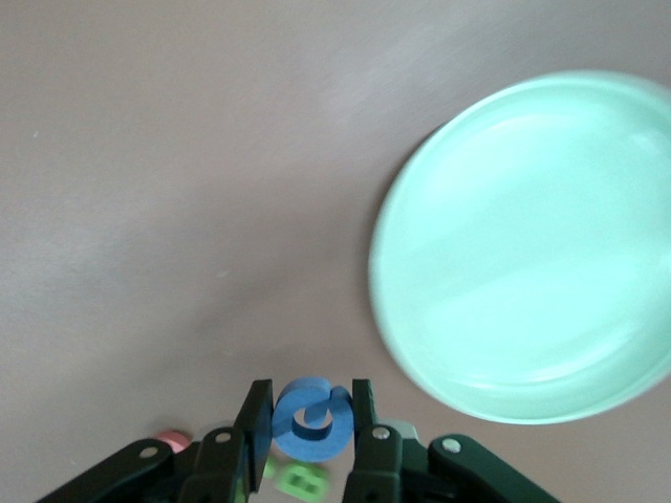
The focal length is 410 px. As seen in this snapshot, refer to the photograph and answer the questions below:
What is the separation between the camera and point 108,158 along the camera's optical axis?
231 millimetres

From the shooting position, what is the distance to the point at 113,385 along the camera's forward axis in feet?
0.867

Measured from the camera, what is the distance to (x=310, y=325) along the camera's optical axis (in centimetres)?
25.6

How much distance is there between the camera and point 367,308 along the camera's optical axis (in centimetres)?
25.3

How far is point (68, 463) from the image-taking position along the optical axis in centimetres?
27.8

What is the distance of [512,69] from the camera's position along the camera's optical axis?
22.3cm

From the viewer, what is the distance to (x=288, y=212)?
23.9 centimetres

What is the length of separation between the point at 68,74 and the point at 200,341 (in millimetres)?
169

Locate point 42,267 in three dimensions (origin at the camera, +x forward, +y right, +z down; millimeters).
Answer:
(245, -180, 9)

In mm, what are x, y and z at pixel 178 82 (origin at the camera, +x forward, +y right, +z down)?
(222, -88, -94)

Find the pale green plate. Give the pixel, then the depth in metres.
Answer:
(523, 250), 0.242 metres

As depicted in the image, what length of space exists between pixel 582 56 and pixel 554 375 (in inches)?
7.47

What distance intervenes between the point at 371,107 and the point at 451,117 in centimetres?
4.5

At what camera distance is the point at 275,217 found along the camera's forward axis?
0.240 m

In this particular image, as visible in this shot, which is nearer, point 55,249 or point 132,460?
point 132,460

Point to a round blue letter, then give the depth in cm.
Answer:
[311, 422], 15.1 cm

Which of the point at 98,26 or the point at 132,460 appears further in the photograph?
the point at 98,26

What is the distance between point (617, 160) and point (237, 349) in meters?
0.252

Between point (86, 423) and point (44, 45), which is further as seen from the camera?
point (86, 423)
